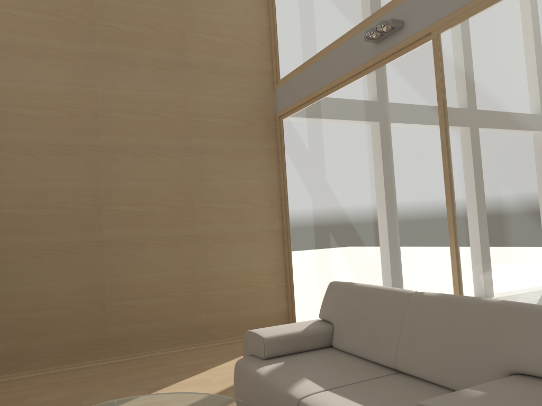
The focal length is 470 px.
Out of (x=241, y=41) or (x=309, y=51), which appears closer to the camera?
(x=309, y=51)

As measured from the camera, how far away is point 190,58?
17.9ft

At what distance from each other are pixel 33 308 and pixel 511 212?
424 cm

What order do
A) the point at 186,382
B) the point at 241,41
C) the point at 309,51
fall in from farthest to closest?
the point at 241,41
the point at 309,51
the point at 186,382

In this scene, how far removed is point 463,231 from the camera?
329cm

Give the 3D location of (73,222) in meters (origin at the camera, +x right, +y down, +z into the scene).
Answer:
(-2.00, 0.20, 4.76)

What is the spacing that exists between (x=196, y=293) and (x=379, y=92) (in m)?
2.89

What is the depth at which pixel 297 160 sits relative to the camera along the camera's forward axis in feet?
17.9

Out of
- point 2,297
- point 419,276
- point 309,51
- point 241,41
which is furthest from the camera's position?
point 241,41

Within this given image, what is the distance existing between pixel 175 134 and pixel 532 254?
12.4 feet

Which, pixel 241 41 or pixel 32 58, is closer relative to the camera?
pixel 32 58

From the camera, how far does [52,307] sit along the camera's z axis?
182 inches

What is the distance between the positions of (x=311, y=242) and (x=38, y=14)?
371cm

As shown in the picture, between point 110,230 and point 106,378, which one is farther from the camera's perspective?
point 110,230

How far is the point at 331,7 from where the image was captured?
474 centimetres

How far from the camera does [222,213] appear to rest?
545cm

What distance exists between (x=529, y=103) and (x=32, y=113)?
436 centimetres

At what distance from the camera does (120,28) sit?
5.13 m

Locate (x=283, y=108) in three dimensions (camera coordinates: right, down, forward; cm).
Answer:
(16, -115, 568)

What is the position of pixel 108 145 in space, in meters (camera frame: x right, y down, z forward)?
(-1.72, -0.61, 4.97)

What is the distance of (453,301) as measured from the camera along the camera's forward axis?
7.76ft

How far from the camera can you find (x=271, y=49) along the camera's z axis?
233 inches

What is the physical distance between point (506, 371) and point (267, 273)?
3.80 metres
